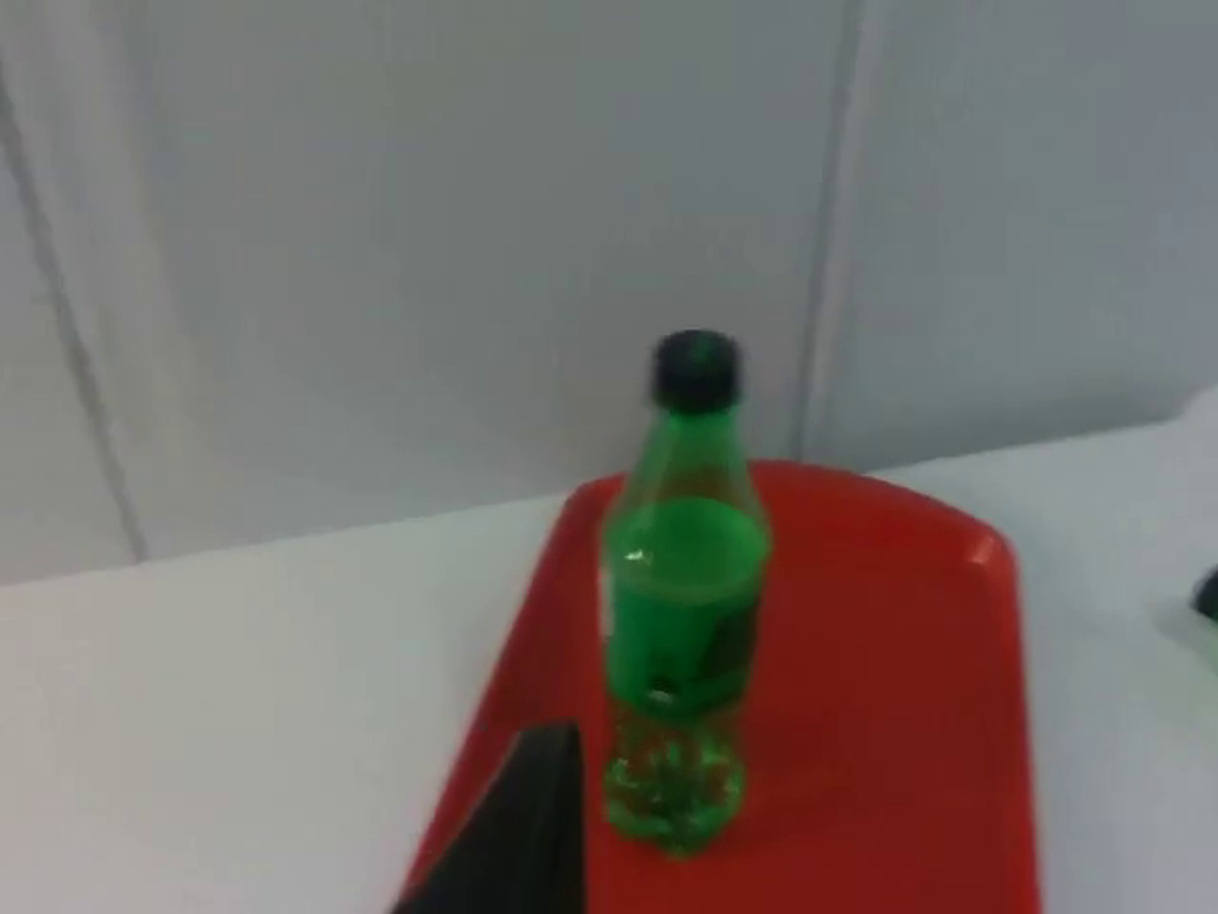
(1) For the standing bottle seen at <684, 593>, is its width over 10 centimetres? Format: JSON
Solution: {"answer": false}
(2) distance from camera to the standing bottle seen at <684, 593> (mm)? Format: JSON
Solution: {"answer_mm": 409}
